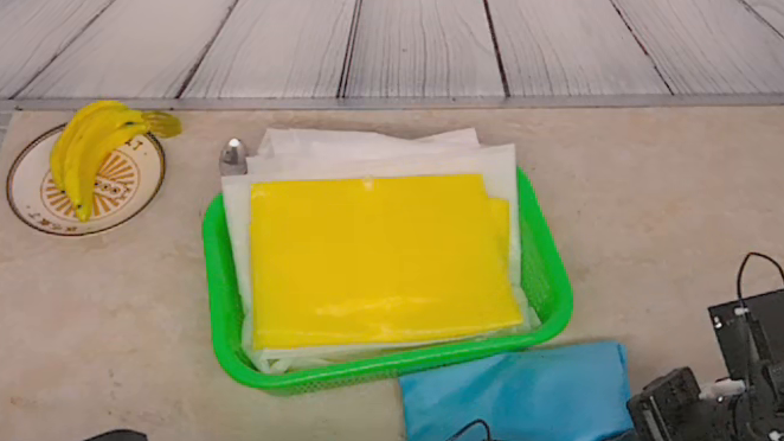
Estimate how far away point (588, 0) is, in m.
1.15
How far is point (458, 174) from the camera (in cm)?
101.8
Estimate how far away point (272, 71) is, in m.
1.24
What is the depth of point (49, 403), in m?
0.95
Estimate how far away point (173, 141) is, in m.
1.19
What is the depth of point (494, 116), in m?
1.23
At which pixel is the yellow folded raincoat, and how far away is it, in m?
(360, 253), 0.962 m
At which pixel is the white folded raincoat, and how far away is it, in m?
(278, 155), 1.012 m
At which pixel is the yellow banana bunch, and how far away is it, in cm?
(91, 129), 112.4 cm
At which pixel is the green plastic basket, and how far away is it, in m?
(548, 279), 0.937 m
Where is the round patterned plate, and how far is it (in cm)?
(129, 180), 114.6 cm
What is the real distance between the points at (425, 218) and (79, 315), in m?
0.41
